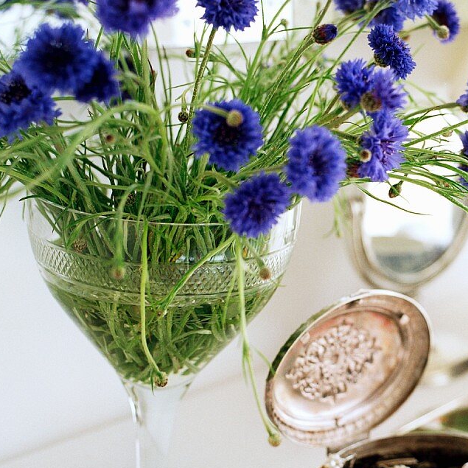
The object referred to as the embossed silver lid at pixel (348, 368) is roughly 4.4 in long.
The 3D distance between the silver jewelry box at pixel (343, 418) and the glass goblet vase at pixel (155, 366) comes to 7.9 in.
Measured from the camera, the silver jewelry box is 36.9 in away.
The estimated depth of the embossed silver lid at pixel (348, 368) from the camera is 36.7 in.
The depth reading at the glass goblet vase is 30.2 in.
